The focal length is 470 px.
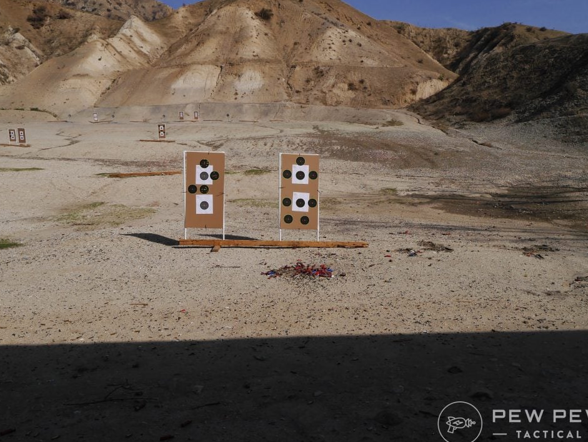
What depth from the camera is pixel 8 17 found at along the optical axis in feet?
205

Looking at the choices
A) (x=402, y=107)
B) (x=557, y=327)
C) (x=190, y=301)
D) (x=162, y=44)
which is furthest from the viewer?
(x=162, y=44)

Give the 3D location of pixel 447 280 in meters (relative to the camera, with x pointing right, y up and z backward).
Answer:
(2.13, -0.82, -6.50)

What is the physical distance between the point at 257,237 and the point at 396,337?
4.86 meters

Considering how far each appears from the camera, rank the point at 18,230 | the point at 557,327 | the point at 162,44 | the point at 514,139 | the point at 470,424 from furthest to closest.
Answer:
1. the point at 162,44
2. the point at 514,139
3. the point at 18,230
4. the point at 557,327
5. the point at 470,424

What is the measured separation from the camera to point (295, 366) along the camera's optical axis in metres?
4.18

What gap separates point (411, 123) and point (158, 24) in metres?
44.0

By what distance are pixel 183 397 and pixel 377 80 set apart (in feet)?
155

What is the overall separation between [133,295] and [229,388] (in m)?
2.71

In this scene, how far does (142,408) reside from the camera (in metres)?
3.54

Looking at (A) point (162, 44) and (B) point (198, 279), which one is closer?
(B) point (198, 279)

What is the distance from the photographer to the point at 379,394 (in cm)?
368

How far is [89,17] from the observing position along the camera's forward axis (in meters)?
66.8

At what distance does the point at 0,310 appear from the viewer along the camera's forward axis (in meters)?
5.52

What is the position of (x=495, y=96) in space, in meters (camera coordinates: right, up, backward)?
(15.91, 9.80, -36.91)

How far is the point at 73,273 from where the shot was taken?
6860 mm

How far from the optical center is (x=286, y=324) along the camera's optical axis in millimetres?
5138

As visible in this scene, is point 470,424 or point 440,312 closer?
point 470,424

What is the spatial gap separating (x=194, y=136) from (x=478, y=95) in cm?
2375

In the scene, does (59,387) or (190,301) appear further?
(190,301)

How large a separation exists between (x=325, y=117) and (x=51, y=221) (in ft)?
102

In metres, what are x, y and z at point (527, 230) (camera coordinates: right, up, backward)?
(4.93, -0.20, -9.90)

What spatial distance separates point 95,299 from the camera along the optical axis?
19.3 feet
